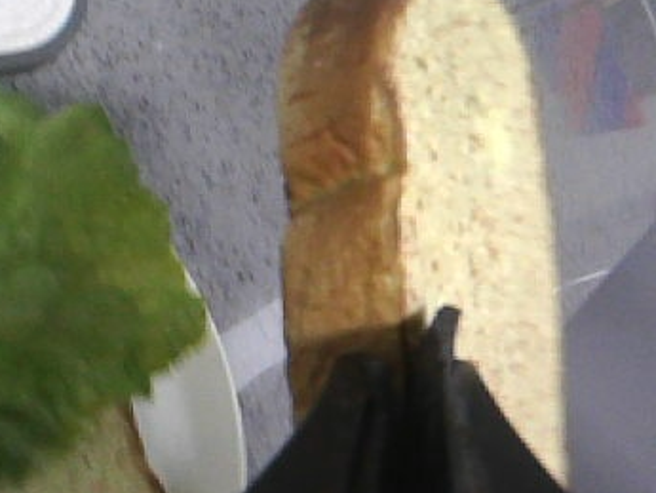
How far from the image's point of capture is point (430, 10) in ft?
0.470

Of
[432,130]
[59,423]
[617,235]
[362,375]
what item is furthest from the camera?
[617,235]

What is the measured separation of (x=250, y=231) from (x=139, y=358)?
0.119 m

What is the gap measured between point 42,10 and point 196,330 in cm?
12.4

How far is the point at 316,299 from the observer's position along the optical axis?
13.1cm

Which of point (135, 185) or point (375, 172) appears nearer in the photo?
point (375, 172)

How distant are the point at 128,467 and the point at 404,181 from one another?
162 millimetres

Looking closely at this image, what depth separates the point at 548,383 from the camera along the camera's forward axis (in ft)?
0.590

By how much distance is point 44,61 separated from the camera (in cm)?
30.7

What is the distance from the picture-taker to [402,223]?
0.419 feet

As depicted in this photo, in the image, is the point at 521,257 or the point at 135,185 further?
the point at 135,185

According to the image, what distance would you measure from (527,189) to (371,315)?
60 millimetres

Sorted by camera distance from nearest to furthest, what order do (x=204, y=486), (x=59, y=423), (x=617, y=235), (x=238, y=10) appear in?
1. (x=59, y=423)
2. (x=204, y=486)
3. (x=238, y=10)
4. (x=617, y=235)

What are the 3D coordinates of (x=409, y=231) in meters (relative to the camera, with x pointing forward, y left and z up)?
(0.129, -0.011, 0.002)

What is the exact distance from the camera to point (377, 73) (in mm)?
129

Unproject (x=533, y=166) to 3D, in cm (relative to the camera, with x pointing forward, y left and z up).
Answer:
(17.7, -4.0, 1.5)

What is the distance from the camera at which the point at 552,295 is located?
0.184 metres

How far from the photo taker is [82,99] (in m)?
0.318

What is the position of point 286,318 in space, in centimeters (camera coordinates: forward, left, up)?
(13.4, 0.6, -1.0)

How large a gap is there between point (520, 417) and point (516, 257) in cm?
2.8

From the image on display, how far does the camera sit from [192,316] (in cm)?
25.8

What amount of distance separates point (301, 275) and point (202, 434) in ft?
0.572

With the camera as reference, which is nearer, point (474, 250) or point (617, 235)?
point (474, 250)
